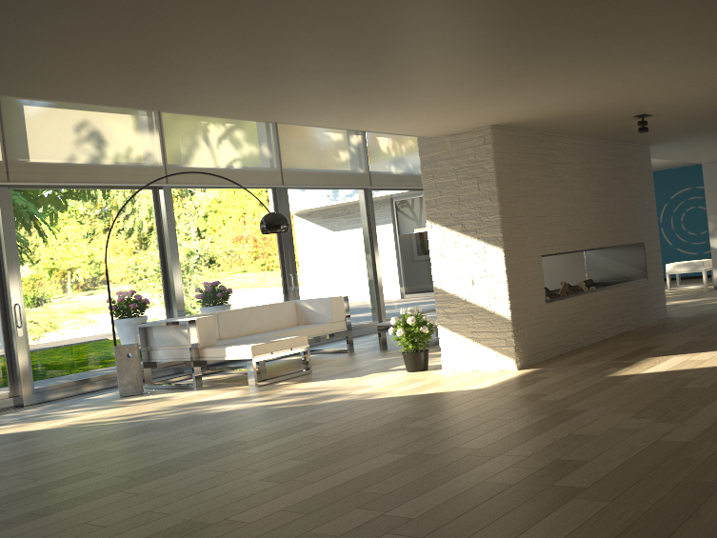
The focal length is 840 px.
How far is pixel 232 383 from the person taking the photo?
7917 millimetres

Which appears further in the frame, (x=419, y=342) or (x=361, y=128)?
(x=419, y=342)

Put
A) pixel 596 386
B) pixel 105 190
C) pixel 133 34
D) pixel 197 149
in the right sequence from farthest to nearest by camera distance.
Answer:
pixel 197 149 > pixel 105 190 > pixel 596 386 > pixel 133 34

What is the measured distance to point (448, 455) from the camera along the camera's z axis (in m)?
4.07

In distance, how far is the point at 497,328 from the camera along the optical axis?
6787 millimetres

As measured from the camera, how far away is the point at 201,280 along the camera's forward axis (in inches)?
377

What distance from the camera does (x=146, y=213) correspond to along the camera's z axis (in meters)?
9.15

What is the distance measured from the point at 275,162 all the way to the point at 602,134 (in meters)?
4.19

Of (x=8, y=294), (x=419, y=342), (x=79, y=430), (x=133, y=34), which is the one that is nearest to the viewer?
(x=133, y=34)

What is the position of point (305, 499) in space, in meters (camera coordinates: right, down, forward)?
(-0.23, 0.98, 3.56)

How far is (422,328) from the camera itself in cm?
723

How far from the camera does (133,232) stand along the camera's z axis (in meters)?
9.00

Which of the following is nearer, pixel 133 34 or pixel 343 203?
pixel 133 34

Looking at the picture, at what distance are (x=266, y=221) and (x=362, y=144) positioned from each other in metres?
4.51

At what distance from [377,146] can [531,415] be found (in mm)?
8063

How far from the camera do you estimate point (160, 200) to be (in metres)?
9.24

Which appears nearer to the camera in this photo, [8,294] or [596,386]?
[596,386]

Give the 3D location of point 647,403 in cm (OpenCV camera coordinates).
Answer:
(164, 77, 484)

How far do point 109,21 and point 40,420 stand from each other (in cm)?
461

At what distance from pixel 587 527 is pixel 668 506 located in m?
0.35

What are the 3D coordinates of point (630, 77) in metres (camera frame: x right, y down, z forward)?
(1.72, -1.21, 5.40)

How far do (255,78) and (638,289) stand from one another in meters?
6.01

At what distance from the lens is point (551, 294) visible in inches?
317
